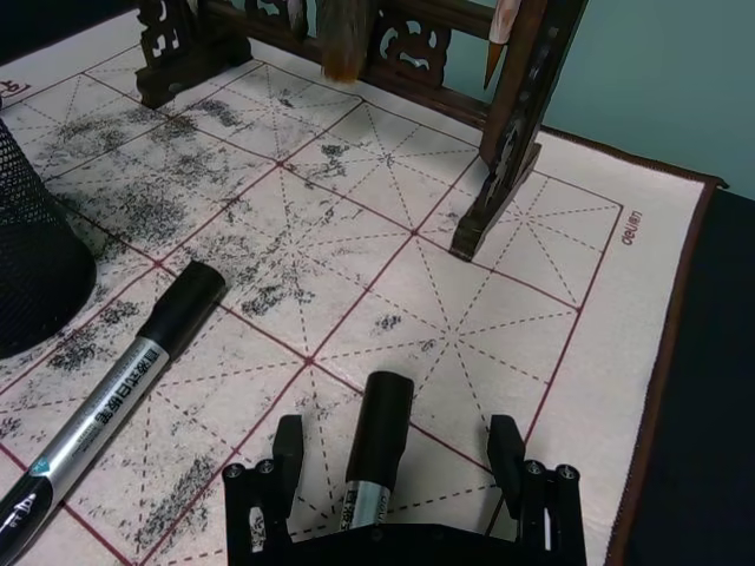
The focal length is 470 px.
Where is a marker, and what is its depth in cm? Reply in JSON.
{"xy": [190, 300], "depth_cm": 21.4}
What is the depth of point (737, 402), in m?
0.21
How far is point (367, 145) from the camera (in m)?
0.32
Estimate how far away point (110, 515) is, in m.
0.17
